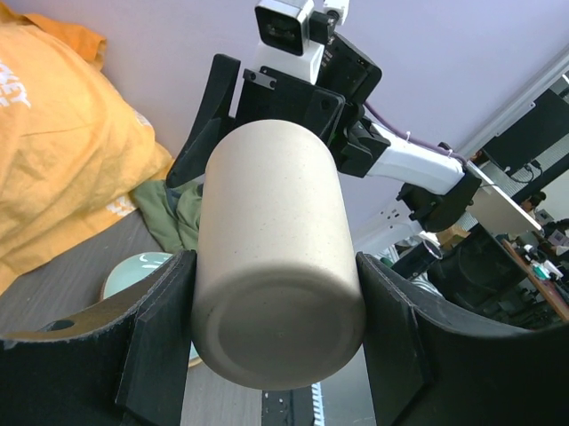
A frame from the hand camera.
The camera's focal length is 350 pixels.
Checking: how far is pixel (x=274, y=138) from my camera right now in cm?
16.0 cm
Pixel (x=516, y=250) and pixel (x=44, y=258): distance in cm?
314.4 cm
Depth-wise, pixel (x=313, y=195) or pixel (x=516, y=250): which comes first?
Pixel (x=313, y=195)
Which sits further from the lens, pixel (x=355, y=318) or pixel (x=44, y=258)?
Pixel (x=44, y=258)
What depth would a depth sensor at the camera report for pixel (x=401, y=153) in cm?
45.1 cm
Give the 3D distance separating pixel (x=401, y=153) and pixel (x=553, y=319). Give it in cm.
288.5 cm
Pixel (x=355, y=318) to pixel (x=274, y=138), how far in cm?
8.7 cm
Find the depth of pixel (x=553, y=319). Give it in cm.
252.8 cm
